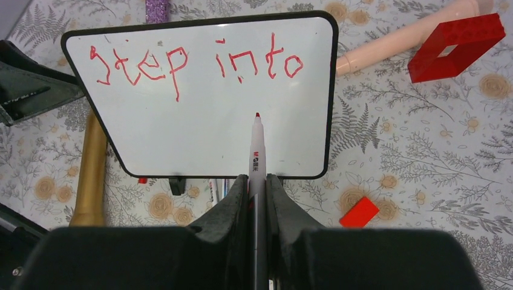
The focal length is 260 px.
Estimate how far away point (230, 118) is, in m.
0.318
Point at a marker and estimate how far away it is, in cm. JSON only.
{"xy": [259, 276], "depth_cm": 8.9}
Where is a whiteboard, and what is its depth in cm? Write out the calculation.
Pixel: (178, 78)
Opposite edges: (94, 111), (333, 93)
Size in the image = sqrt((333 - 94)^2 + (111 - 93)^2) = 240 px
Actual size: about 29.5 cm
Distance from the camera = focal length * actual size / size in the image = 260 * 29.5 / 240 = 32.0 cm
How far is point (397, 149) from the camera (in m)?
0.374
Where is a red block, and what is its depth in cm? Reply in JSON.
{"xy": [462, 38], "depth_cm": 29.9}
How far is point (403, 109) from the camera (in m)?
0.386
